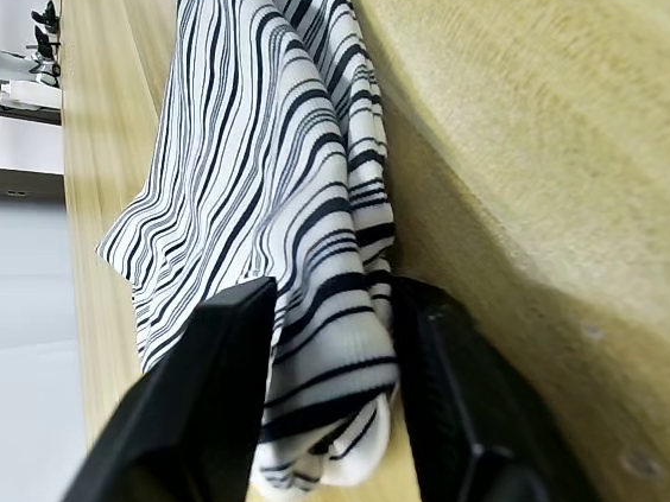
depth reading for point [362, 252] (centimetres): 9.2
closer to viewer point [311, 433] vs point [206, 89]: point [311, 433]
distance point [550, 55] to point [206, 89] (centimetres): 15.6
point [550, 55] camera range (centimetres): 7.0
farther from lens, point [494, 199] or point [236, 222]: point [236, 222]
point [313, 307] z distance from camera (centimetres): 8.4
